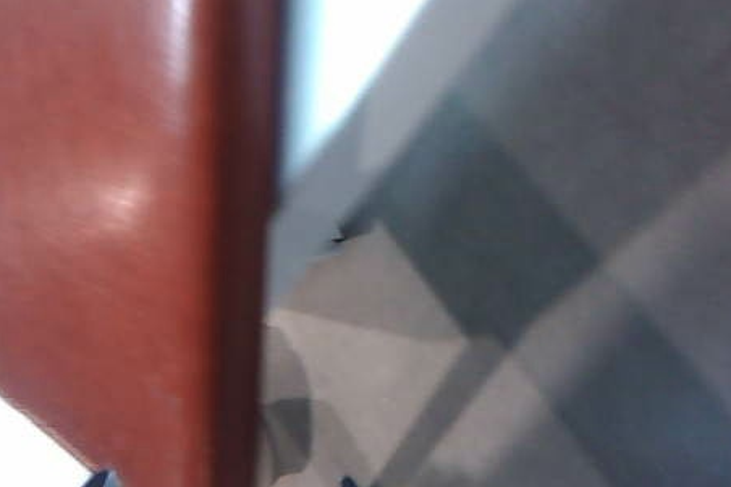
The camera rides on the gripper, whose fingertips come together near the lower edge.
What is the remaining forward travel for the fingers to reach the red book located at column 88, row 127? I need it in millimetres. about 64 millimetres
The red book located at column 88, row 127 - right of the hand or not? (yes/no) no
